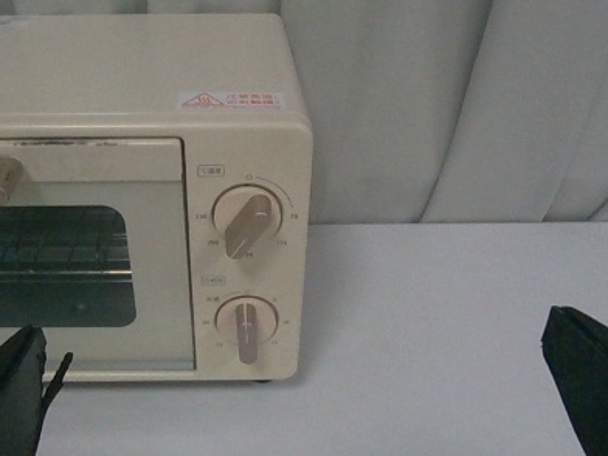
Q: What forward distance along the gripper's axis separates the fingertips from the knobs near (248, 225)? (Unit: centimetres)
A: 18.1 cm.
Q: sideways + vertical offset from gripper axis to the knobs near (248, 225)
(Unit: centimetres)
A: Right 0.5 cm, then down 9.9 cm.
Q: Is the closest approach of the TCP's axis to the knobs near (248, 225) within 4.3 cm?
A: No.
